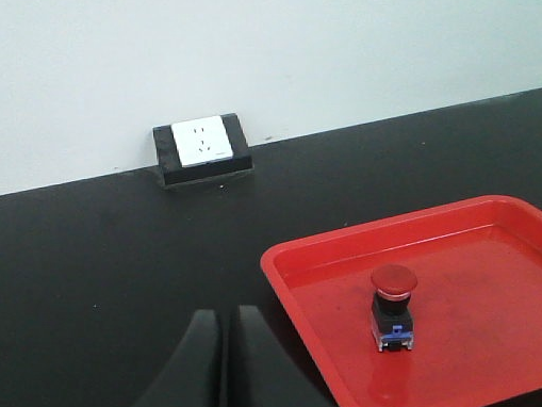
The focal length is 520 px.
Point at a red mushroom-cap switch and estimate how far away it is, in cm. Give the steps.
Pixel: (394, 280)
Endpoints: (373, 282), (416, 282)
Apparent size = 416 - 373 = 43 px
Actual size ~ 3.7 cm
Distance = focal length * actual size / apparent size = 520 * 3.7 / 43 = 44.7 cm
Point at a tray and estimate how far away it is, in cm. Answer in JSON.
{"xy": [494, 304], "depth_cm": 52.2}
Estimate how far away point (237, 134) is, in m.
0.871
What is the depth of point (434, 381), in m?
0.449
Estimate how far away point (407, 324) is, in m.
0.466
